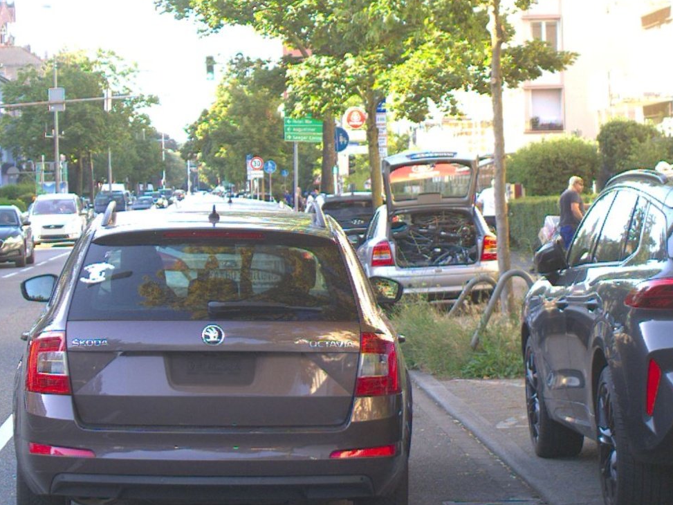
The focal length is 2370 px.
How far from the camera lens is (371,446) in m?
9.46

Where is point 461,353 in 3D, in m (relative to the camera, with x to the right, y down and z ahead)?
(1.06, 0.85, 20.26)

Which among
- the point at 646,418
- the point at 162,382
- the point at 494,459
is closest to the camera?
the point at 162,382

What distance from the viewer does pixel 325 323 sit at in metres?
9.57

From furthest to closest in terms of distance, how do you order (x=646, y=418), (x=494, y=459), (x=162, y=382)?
(x=494, y=459), (x=646, y=418), (x=162, y=382)

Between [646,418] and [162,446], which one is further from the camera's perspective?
[646,418]

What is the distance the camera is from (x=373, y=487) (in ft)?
31.1

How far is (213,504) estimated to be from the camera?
949 centimetres

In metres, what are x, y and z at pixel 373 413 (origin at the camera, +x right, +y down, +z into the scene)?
(0.15, 0.64, 9.52)

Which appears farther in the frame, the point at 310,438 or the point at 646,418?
the point at 646,418

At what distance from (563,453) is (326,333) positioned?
4102mm

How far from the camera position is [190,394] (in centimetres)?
946

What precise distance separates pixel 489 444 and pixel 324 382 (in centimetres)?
557

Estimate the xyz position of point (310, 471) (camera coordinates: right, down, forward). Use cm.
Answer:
(-10, 86, 941)

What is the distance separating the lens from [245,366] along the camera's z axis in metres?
9.38

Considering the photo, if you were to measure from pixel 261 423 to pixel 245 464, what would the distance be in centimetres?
20

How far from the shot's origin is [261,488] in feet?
30.8

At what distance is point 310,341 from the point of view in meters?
9.44

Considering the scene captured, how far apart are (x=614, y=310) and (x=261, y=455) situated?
6.03 feet

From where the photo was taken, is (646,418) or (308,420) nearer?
(308,420)

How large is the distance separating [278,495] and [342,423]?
392 millimetres

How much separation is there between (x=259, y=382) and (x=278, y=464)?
33cm

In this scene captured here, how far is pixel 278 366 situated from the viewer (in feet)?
31.0
